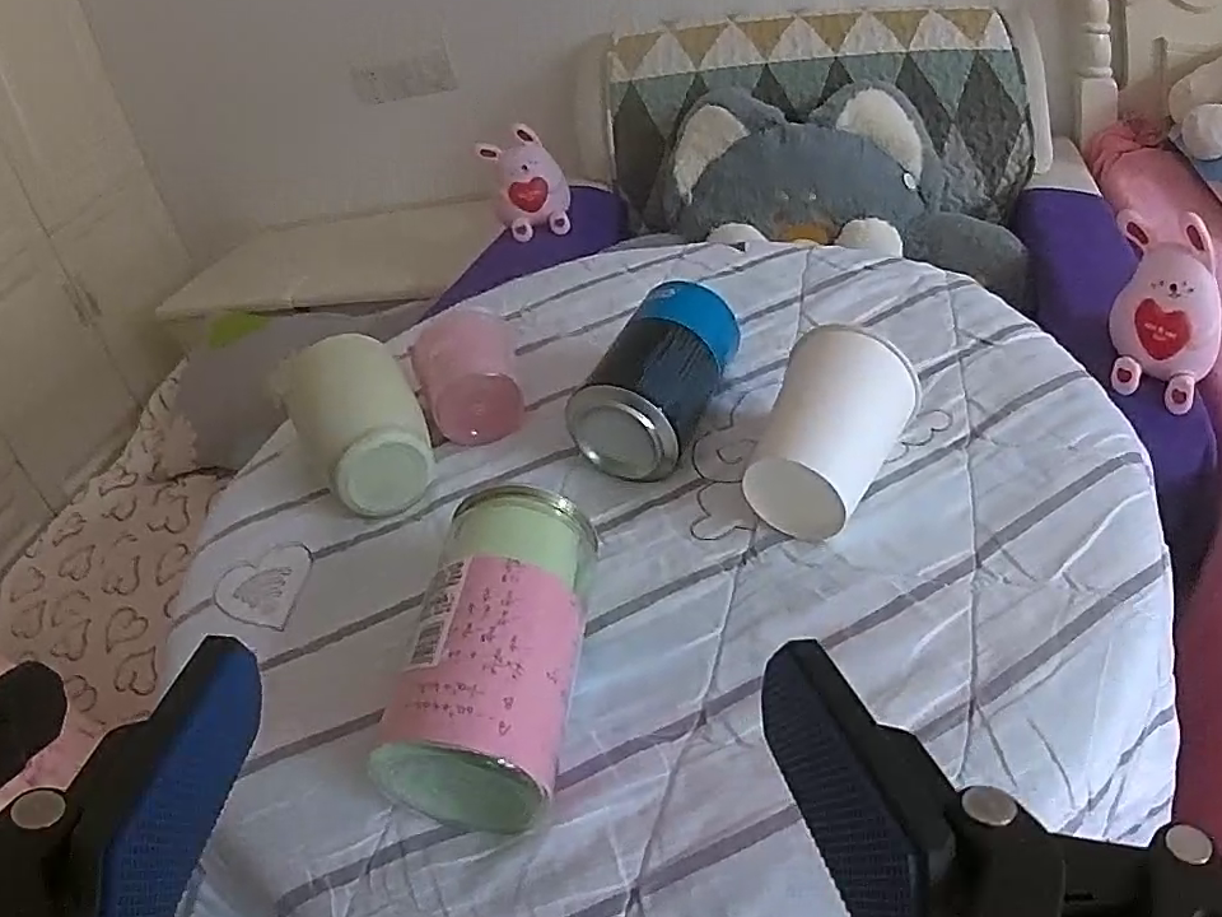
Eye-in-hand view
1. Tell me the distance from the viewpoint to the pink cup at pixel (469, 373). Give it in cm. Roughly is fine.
roughly 46 centimetres
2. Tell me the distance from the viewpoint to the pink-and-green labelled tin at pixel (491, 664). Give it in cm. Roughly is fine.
roughly 27 centimetres
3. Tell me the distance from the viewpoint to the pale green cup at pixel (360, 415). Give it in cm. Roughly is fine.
roughly 44 centimetres
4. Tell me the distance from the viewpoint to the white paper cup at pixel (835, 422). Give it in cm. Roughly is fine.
roughly 33 centimetres
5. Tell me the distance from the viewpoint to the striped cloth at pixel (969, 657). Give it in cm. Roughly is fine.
roughly 27 centimetres
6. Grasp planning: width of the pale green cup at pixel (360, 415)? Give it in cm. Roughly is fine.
roughly 7 centimetres
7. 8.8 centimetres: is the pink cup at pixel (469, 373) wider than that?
no
